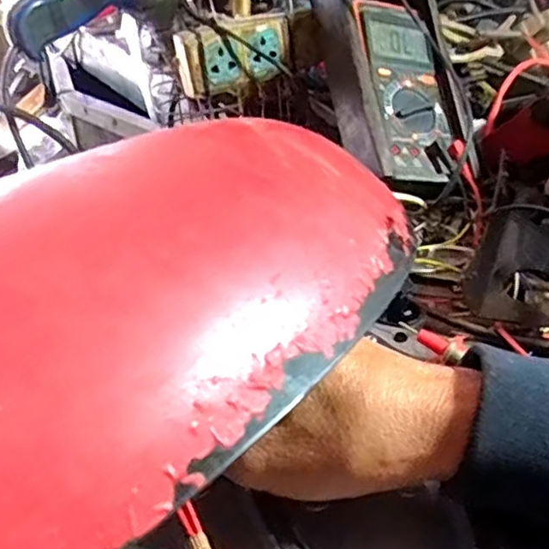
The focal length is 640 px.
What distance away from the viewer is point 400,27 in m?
0.58

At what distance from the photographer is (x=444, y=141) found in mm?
547

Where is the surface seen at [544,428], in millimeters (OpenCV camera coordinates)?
(91, 52, 211)

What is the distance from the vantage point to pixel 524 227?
45.3cm

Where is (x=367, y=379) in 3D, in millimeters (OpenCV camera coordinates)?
(34, 38, 228)

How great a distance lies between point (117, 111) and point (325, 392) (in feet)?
2.87

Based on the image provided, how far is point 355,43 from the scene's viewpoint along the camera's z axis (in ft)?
1.78

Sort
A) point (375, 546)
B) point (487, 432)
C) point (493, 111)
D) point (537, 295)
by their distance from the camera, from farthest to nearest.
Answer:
1. point (493, 111)
2. point (537, 295)
3. point (375, 546)
4. point (487, 432)

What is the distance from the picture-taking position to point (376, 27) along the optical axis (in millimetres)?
577

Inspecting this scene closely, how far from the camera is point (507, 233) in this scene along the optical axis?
0.45 m

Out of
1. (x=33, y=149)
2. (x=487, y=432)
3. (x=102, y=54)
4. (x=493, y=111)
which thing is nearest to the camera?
(x=487, y=432)

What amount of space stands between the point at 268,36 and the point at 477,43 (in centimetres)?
27.4

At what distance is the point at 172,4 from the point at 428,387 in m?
0.48

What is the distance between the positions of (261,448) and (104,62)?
1002 mm

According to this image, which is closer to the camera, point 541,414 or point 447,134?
point 541,414

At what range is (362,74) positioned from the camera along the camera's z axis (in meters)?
0.54

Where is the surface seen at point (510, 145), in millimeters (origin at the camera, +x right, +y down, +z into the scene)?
(213, -116, 574)

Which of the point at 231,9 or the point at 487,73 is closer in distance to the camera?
the point at 231,9

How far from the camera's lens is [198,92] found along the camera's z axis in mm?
579

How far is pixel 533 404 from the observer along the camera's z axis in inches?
8.45

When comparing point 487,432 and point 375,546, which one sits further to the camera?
point 375,546

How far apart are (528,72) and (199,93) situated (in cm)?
34.2

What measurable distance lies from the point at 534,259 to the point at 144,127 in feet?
2.24
